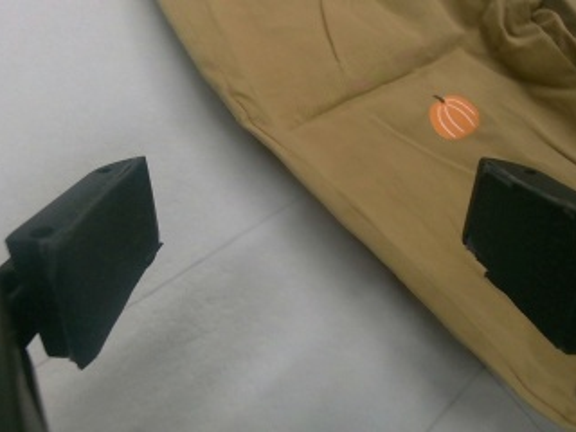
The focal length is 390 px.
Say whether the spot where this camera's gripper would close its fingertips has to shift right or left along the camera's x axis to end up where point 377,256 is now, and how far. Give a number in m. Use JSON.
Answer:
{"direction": "right", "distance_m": 0.031}

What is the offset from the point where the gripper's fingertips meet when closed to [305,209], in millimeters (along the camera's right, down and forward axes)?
(3, 2, 53)

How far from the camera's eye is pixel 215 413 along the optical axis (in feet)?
0.403

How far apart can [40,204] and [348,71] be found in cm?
15.0

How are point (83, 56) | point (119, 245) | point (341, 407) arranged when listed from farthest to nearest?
point (83, 56)
point (341, 407)
point (119, 245)

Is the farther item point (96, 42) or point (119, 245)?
point (96, 42)

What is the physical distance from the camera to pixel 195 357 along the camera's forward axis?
0.424 ft

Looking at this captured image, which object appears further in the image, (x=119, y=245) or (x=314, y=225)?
(x=314, y=225)

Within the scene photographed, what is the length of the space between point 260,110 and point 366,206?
0.063 m

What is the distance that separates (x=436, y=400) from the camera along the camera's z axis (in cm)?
13.4

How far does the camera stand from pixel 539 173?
0.088 metres

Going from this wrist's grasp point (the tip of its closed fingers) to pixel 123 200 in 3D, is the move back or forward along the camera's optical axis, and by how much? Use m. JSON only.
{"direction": "back", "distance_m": 0.025}

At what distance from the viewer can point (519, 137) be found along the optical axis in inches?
7.51

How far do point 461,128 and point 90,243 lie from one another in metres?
0.173

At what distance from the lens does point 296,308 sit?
0.465 ft

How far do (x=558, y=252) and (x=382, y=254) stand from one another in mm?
80

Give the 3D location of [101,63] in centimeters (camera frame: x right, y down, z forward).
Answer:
(-8.6, -7.0, 17.9)

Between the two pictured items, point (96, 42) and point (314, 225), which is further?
point (96, 42)

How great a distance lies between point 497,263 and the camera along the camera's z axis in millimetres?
90

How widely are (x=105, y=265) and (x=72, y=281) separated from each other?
10mm

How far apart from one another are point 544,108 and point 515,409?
148 mm

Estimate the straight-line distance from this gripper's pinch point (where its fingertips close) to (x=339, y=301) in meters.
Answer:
0.054

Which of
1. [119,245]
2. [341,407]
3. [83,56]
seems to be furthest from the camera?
[83,56]

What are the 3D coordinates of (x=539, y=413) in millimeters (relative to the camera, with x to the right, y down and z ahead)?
(79, 62, 122)

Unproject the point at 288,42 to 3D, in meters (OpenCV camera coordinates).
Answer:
(0.000, -0.090, 0.201)

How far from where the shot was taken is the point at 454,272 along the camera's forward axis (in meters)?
0.157

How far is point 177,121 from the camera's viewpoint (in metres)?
0.171
